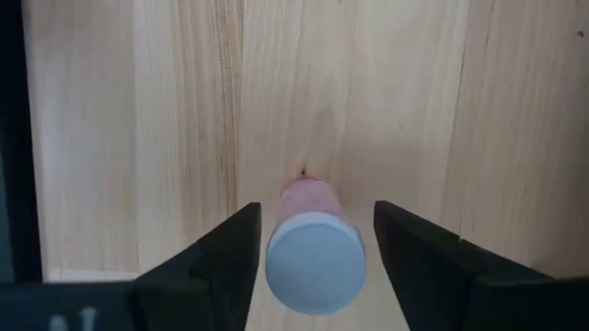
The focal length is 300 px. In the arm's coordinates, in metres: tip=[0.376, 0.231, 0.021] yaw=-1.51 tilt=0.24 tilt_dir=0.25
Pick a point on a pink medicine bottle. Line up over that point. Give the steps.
Pink medicine bottle: pixel (313, 253)
Going straight down, the gripper lands at: (321, 217)
Error right in the image ≈ -0.004 m
Error up in the image ≈ 0.000 m
Image right, in the arm's axes = (cos(yaw), sin(yaw)) = (cos(-1.51), sin(-1.51)) = (0.061, -0.998)
Image up, in the arm's axes = (-sin(yaw), cos(yaw)) = (0.998, 0.061)
Move = error right · image right + error up · image up = -0.004 · (0.061, -0.998) + 0.000 · (0.998, 0.061) = (0.000, 0.004) m
Target = tip + move = (0.376, 0.231) + (0.000, 0.004) = (0.376, 0.235) m
Length of the move = √(0.000² + 0.004²) = 0.004 m
Already lined up (within 0.02 m)? 0.004 < 0.02, so yes
